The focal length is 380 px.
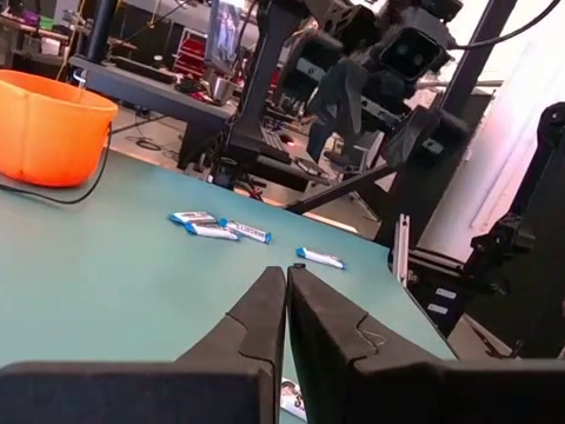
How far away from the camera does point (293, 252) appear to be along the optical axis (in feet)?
2.043

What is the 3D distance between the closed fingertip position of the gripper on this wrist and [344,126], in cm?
23.3

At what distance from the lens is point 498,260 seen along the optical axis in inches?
32.52

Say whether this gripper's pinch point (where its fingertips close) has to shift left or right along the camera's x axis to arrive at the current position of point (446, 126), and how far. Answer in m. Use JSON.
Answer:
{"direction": "right", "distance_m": 0.156}

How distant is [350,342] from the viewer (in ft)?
0.210

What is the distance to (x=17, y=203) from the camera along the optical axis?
17.00 inches

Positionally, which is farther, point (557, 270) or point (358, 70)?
point (557, 270)

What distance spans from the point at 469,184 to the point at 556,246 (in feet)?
3.970

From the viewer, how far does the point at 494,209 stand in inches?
137.02

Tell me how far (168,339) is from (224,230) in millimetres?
309

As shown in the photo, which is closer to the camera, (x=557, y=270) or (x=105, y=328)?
(x=105, y=328)

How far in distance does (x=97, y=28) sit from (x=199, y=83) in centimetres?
42.4

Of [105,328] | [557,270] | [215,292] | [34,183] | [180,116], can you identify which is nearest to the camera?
[105,328]

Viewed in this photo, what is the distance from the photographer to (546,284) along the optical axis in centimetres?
262.1

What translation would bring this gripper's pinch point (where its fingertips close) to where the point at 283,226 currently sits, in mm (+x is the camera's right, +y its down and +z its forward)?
(-2, 8, 611)

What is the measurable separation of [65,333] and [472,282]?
79.5cm

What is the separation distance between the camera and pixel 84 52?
1120mm

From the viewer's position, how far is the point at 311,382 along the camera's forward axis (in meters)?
0.080

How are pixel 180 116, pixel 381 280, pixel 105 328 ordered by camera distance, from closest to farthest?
pixel 105 328 < pixel 381 280 < pixel 180 116

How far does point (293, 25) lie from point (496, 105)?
3590 millimetres

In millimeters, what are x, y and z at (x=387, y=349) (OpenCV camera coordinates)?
(17, 22, 62)

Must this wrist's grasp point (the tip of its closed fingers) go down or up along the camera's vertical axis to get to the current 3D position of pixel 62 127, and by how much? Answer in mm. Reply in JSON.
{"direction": "up", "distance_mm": 139}

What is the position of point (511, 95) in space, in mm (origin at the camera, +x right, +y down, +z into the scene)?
(2013, -1024, 3525)

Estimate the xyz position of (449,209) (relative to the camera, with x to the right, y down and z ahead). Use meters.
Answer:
(1.602, -0.026, 3.822)

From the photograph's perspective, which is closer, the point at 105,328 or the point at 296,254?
the point at 105,328

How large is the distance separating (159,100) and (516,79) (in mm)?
3493

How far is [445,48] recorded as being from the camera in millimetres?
347
